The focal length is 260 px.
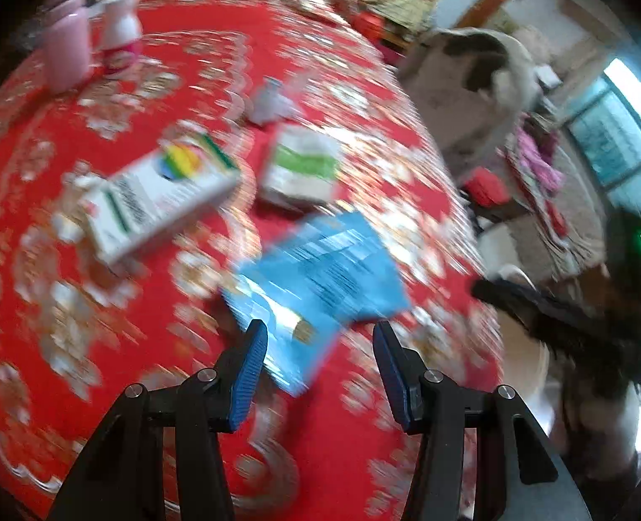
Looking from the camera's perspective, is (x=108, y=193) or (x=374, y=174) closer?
(x=108, y=193)

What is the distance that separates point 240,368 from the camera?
79mm

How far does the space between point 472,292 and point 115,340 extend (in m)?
0.25

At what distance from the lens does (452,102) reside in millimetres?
642

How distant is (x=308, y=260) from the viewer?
16.1cm

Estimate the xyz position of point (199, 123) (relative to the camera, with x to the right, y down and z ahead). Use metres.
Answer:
(-0.110, -0.125, 0.193)

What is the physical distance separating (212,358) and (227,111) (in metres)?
0.22

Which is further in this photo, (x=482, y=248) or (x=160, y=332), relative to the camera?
(x=482, y=248)

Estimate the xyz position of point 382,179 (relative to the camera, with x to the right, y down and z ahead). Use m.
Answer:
(0.062, -0.081, 0.247)

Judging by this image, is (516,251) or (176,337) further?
(516,251)

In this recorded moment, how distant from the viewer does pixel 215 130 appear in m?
0.20

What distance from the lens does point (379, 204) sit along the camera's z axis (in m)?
0.23

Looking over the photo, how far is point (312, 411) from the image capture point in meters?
0.15

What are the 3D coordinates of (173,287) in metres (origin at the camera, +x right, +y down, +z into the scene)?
(-0.093, 0.016, 0.143)

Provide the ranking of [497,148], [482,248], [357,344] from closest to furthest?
[357,344] < [497,148] < [482,248]

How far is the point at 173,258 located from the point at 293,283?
0.266 feet

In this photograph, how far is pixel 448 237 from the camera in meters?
0.26

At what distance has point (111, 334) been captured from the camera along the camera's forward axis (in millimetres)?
116

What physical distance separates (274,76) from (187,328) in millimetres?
293

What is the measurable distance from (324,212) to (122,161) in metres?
0.18

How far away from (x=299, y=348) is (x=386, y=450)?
0.369ft

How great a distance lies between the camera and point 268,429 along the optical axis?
0.438 ft

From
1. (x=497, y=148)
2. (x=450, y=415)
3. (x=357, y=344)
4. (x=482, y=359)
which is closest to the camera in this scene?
(x=450, y=415)
